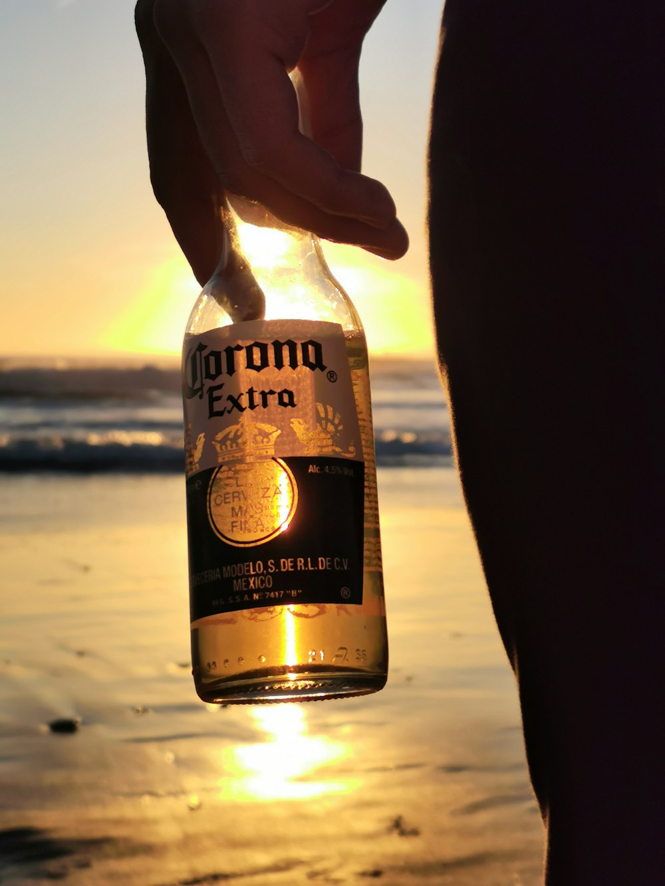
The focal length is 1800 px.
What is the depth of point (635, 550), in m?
0.423
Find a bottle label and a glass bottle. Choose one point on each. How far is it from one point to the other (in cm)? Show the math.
Bottle label: pixel (270, 468), depth ~ 56.9 cm
Glass bottle: pixel (278, 476), depth ~ 56.9 cm
Offset in the image plane ~ 0.3 cm
Depth offset = 56.9 - 56.9 = 0.0 cm
Total distance = sqrt(offset in the image plane**2 + depth offset**2) = sqrt(0.3**2 + 0.0**2) = 0.3 cm
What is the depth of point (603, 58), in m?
0.437
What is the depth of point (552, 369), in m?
0.436
